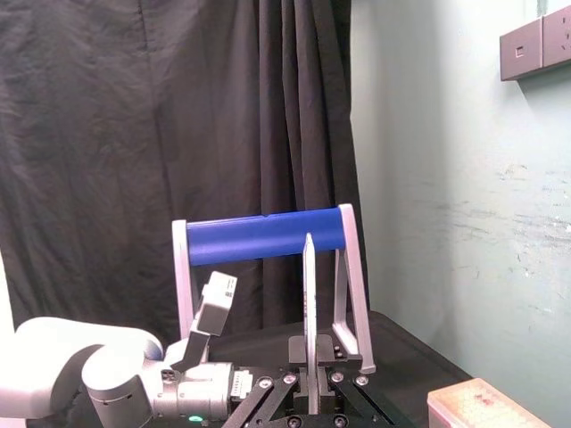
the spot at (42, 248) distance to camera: 130.2 centimetres
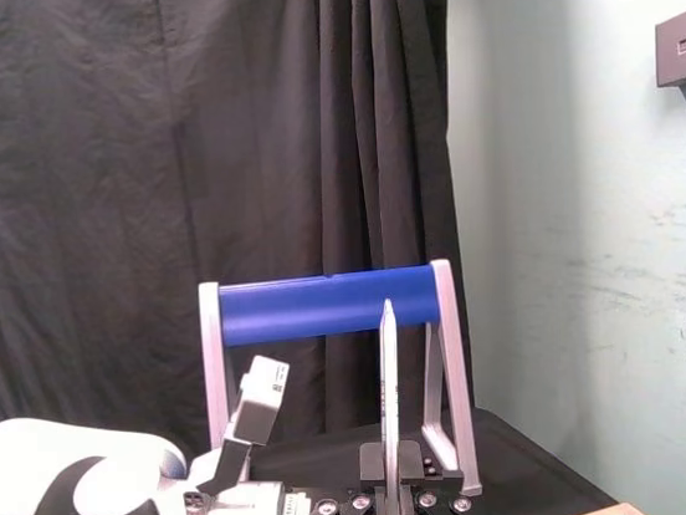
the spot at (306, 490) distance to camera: 38.4 centimetres
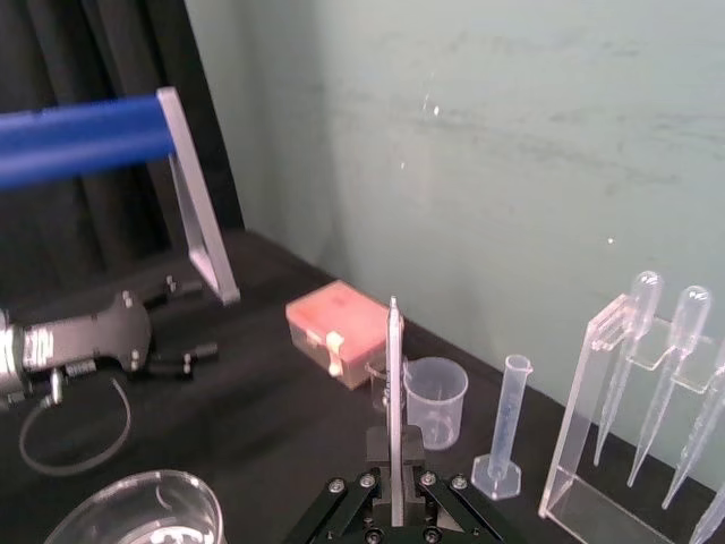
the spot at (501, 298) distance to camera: 79.9 centimetres
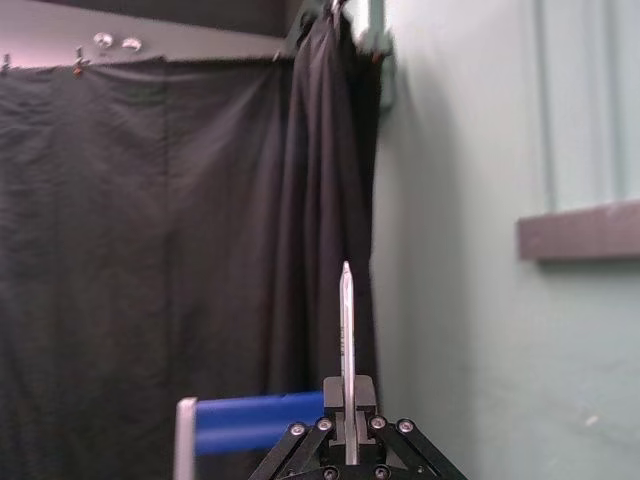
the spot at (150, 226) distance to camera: 127.1 centimetres
